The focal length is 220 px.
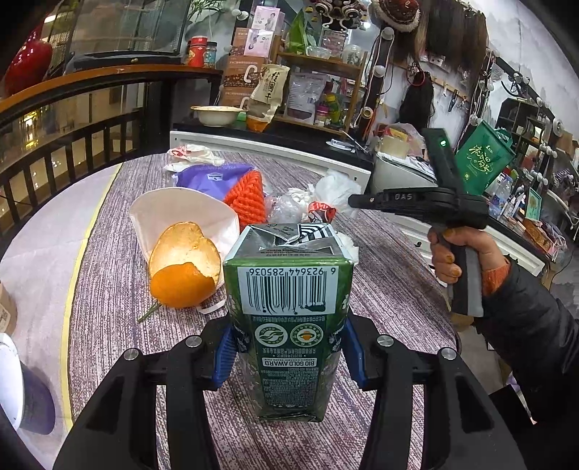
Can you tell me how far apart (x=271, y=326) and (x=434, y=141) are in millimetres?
247

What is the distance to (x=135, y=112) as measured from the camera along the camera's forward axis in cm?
97.1

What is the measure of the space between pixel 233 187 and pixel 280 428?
279 millimetres

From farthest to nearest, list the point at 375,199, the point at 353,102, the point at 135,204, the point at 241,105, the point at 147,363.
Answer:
the point at 241,105
the point at 353,102
the point at 375,199
the point at 135,204
the point at 147,363

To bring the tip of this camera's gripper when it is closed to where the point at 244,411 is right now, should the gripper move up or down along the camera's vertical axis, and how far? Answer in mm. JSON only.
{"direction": "down", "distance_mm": 96}

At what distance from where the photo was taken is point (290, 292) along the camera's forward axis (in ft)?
0.256

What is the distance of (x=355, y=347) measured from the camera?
0.077 meters

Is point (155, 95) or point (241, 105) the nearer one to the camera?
point (241, 105)

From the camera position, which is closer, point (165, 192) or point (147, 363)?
point (147, 363)

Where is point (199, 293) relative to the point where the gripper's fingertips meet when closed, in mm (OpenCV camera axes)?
(-72, 5, 33)

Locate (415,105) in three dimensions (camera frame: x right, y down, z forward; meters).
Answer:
(0.574, -0.630, 0.755)

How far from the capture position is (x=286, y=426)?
128mm

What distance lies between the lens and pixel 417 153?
0.746m

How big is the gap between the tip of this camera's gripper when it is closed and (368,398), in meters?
0.128

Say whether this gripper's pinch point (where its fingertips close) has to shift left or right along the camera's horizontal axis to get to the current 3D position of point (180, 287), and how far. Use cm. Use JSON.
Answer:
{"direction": "left", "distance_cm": 8.6}

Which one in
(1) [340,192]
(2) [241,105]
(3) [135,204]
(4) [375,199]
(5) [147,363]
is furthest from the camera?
(2) [241,105]

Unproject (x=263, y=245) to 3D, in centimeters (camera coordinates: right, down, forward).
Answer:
(-1.1, 0.1, 9.2)

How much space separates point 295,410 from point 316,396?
0.020 metres

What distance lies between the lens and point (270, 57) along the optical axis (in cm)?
65.8

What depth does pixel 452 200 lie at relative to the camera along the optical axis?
17.6 cm

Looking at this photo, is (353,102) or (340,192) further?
(353,102)

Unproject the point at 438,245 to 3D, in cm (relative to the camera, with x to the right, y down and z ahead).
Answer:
(17.0, 0.3, 21.6)

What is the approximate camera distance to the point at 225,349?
79 mm

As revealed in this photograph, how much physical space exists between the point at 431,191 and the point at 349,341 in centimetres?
18.2

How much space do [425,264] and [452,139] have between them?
988mm

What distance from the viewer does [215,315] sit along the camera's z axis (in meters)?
0.197

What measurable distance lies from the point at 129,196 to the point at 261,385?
0.398m
